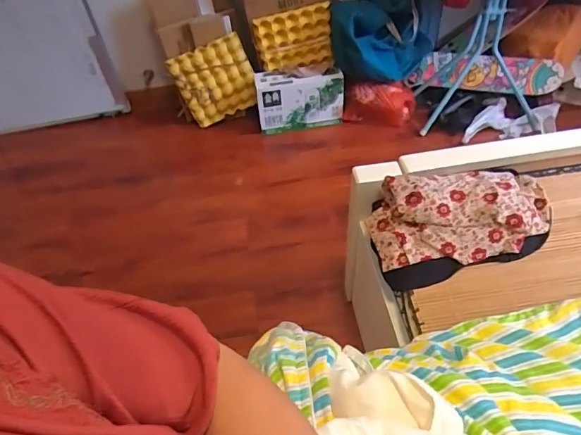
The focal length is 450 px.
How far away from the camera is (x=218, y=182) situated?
1677 millimetres

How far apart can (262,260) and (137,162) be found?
2.502 feet

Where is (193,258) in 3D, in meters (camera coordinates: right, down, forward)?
(-0.312, 0.133, 1.447)

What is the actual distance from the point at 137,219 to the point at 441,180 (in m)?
1.134

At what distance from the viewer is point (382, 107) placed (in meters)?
1.716

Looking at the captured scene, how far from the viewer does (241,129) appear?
1.849 metres

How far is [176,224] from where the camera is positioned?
1.553 metres

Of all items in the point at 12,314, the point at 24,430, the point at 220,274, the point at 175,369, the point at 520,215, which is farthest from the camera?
the point at 220,274

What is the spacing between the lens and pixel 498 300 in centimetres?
80.0

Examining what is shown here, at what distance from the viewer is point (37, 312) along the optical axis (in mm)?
262

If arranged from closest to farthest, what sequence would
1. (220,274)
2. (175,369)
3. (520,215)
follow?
(175,369) < (520,215) < (220,274)

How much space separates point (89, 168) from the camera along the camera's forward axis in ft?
6.000

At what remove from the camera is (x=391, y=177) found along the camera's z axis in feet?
2.874

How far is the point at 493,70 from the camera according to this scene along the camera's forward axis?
170.8 centimetres

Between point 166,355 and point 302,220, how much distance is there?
1.139 metres

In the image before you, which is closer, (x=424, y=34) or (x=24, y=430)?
(x=24, y=430)

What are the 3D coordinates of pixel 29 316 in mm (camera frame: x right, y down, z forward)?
(-148, 56, 256)

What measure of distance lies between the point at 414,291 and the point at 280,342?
30.9cm

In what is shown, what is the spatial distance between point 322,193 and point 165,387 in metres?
1.294

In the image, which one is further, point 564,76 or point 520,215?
point 564,76

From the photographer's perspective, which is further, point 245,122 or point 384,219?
point 245,122

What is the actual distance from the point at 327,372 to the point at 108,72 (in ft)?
5.940

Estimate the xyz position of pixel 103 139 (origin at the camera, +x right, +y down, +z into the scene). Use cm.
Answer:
(-79.5, -33.1, 191.0)
